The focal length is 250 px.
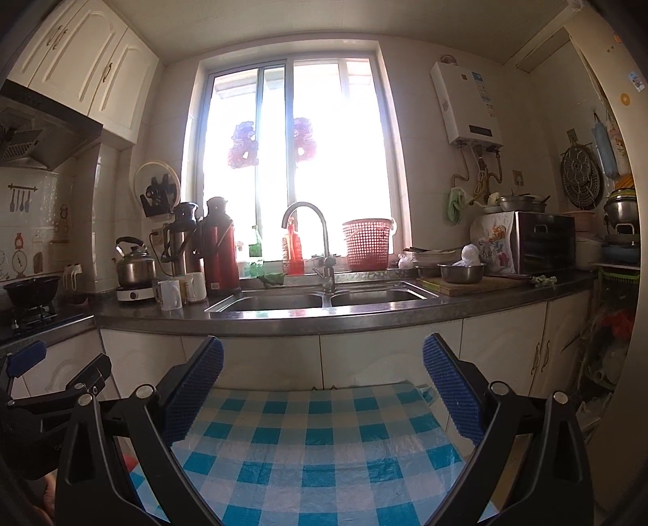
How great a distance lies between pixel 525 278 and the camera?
67.4 centimetres

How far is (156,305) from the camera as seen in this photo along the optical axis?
778 mm

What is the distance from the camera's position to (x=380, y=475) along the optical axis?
0.30 m

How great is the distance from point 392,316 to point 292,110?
1240 mm

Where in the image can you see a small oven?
(543,243)

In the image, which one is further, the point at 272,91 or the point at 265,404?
the point at 272,91

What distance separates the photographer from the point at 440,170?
1093mm

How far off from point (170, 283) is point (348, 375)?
2.061ft

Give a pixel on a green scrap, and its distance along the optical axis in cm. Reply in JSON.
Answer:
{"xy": [271, 279], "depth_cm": 110.2}

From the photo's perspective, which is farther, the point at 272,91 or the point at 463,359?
the point at 272,91

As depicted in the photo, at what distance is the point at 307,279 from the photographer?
3.744 ft

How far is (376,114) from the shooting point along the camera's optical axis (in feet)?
4.04

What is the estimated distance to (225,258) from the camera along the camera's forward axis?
0.98 metres

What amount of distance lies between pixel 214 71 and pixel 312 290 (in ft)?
5.26

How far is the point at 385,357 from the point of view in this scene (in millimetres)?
626

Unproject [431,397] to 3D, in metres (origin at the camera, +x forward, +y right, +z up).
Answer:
(0.578, 0.290, -0.357)

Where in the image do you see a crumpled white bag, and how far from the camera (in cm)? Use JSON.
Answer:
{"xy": [472, 255], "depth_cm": 73.0}

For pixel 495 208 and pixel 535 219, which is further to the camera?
pixel 495 208

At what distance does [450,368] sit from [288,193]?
124.6cm

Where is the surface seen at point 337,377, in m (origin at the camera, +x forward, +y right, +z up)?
(0.629, 0.033, -0.296)

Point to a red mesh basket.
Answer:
(367,245)
